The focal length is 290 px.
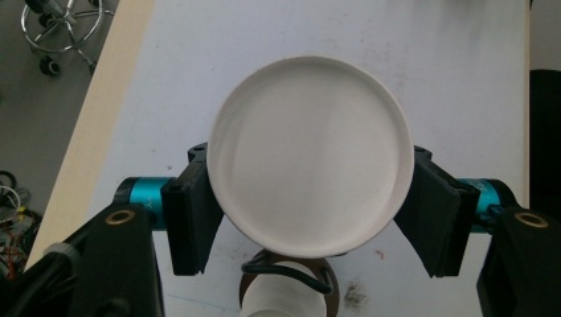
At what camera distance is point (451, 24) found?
37.0 cm

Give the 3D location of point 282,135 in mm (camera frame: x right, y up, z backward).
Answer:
(0, 6, -79)

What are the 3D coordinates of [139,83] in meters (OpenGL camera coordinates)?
(-0.192, 0.102, -0.389)

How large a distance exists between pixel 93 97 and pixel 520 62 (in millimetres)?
567

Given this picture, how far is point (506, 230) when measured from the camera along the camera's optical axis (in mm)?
63

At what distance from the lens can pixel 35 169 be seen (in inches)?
43.76

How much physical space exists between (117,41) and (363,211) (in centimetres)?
47.2

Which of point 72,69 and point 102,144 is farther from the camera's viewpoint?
point 72,69

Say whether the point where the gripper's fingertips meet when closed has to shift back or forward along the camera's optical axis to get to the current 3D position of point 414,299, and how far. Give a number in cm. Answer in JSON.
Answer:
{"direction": "forward", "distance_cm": 18.9}

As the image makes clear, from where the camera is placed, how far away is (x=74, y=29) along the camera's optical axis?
1148 mm

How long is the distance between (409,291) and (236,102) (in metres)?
0.314

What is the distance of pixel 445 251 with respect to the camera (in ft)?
0.249

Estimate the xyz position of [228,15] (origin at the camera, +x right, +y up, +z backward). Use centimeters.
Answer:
(-7.4, 20.2, -40.3)

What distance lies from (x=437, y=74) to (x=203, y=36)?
1.028 ft

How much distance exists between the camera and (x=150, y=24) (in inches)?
16.14

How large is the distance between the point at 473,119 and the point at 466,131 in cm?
1.8

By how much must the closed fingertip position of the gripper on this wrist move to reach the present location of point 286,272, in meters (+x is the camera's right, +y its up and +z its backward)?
(-0.006, -0.072, -0.085)

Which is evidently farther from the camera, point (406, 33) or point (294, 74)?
point (406, 33)

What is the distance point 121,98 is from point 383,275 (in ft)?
1.314

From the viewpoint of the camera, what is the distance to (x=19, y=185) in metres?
1.102

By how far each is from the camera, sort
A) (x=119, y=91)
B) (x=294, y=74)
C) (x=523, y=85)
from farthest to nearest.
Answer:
(x=119, y=91), (x=523, y=85), (x=294, y=74)

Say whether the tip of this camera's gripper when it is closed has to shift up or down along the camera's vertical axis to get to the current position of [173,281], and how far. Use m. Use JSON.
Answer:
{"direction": "down", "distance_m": 0.134}

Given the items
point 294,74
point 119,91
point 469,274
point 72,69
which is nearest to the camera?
point 294,74

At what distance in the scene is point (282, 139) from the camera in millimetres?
79

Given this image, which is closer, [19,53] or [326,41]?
[326,41]

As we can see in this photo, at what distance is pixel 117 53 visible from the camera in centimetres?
41.6

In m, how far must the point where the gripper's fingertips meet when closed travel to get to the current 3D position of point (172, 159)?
0.287
